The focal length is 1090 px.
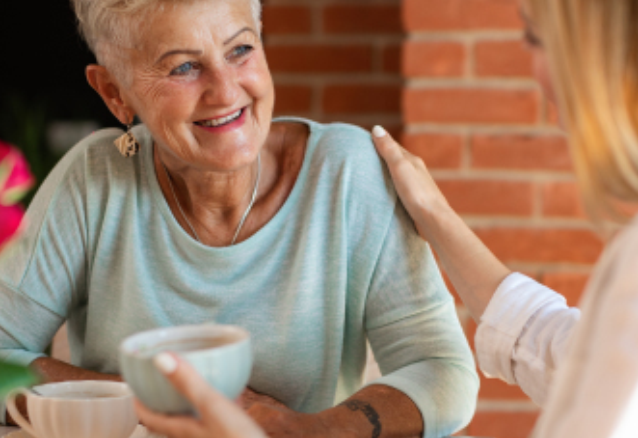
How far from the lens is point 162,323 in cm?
156

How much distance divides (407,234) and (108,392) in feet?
1.73

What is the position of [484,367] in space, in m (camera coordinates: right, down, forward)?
(0.21, 0.19, 1.41)

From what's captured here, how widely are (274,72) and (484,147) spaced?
30.0 inches

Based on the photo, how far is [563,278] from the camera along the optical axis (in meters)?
2.14

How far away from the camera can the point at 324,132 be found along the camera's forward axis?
1656 millimetres

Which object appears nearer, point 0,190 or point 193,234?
point 0,190

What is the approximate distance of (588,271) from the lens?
7.00ft

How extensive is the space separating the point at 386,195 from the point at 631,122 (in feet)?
2.38

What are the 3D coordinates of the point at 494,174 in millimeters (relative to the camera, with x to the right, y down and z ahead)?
(344, -87, 2145)

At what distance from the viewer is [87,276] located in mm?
1626

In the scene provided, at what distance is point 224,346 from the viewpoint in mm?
1026

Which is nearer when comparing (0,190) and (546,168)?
(0,190)

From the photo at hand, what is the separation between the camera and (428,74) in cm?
215

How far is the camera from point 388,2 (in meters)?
2.68

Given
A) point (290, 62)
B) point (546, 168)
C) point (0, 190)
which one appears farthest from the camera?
point (290, 62)

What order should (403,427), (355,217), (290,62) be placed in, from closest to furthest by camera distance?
(403,427), (355,217), (290,62)

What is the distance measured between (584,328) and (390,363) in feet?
2.23

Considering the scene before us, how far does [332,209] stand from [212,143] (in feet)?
0.65

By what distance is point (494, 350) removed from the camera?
138cm

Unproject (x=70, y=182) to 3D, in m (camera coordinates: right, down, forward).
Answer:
(-0.37, -0.05, 1.62)

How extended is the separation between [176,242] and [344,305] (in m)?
0.26
